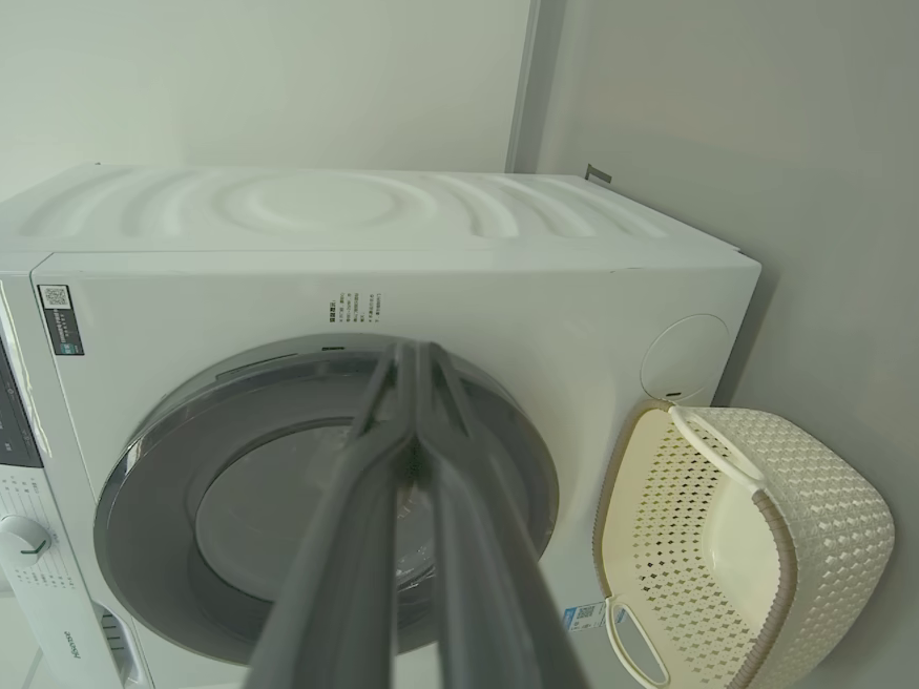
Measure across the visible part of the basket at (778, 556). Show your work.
Actual size: about 26.4 cm
Opposite edges: (595, 539), (883, 566)
Apparent size = sqrt((883 - 595)^2 + (566 - 539)^2) = 289 px
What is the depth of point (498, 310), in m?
0.461
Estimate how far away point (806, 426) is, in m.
0.470
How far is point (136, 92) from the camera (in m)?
0.840
